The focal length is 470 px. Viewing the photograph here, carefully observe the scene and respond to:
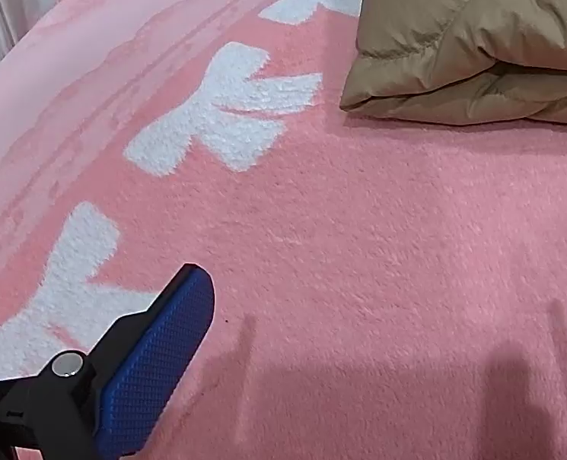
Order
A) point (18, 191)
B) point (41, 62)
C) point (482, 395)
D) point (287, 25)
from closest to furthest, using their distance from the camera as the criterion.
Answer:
point (482, 395) < point (18, 191) < point (287, 25) < point (41, 62)

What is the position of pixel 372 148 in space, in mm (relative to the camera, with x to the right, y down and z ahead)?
(40, -36, 205)

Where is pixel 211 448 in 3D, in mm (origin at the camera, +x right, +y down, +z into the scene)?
(-27, 72, 141)

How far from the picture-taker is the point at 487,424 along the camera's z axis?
0.393 feet

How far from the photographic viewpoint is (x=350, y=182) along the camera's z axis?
0.196 metres

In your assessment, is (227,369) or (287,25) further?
(287,25)

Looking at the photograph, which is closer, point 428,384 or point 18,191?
point 428,384

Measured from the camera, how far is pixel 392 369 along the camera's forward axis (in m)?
0.141

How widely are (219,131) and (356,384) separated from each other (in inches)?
6.02

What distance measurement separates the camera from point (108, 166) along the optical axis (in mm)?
252

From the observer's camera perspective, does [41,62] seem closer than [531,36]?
No

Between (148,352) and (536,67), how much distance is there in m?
0.165

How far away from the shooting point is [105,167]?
0.252 metres

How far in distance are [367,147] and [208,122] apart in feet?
0.310

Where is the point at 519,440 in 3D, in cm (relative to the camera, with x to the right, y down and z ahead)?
(6.2, 6.4, 11.3)

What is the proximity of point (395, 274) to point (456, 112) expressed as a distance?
0.080 metres

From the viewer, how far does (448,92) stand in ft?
0.609

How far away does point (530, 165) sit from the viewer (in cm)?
17.2

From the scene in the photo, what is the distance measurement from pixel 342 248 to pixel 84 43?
0.355 metres

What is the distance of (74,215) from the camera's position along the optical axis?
232 mm

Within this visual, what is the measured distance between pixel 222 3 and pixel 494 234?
31.3 cm

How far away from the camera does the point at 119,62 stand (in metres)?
0.343

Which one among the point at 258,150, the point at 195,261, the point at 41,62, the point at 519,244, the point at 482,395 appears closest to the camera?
the point at 482,395
